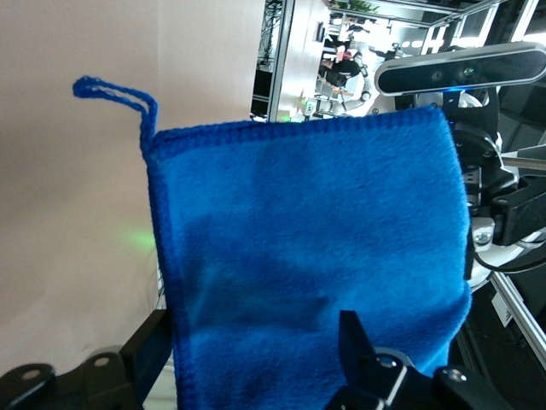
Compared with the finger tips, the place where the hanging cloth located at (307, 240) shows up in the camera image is higher.
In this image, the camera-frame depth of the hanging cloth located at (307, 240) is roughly 151 mm.
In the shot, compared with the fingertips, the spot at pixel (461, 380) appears lower.
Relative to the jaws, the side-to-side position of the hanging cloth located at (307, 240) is 25 mm to the right.
